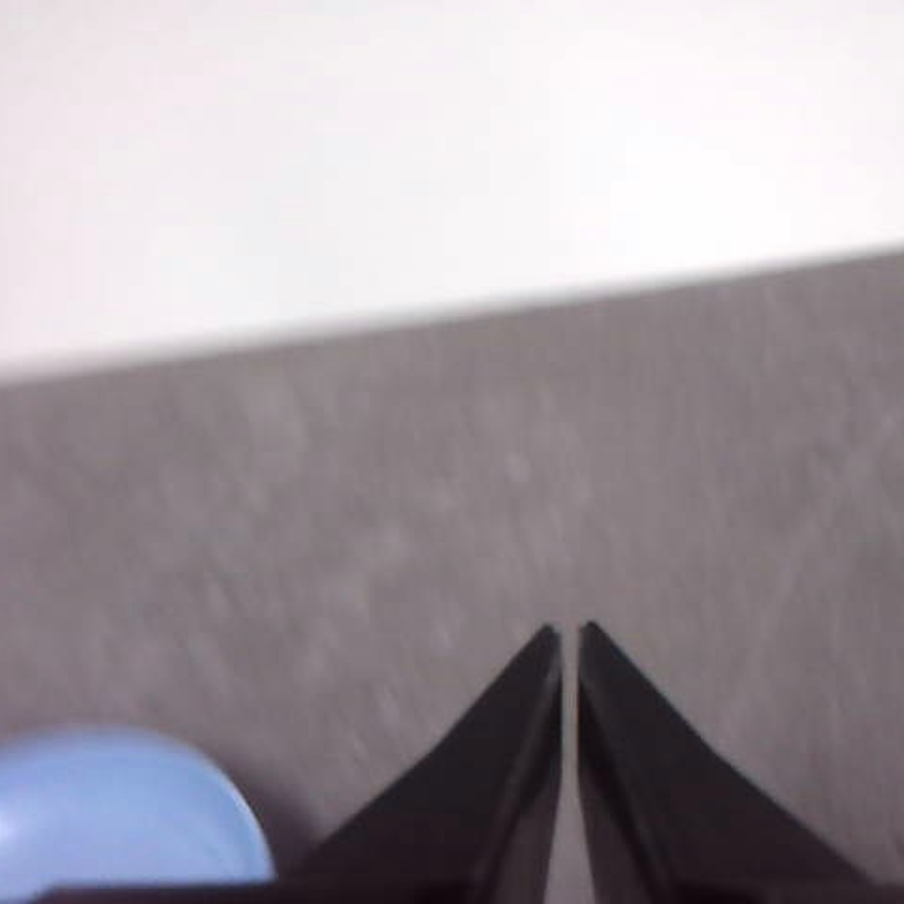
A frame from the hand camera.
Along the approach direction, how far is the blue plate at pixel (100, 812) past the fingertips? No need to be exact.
Approx. 132 millimeters.
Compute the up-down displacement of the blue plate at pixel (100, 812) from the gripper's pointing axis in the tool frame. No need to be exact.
159 millimeters down.
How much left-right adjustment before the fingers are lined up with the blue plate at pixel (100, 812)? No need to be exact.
166 millimeters left.
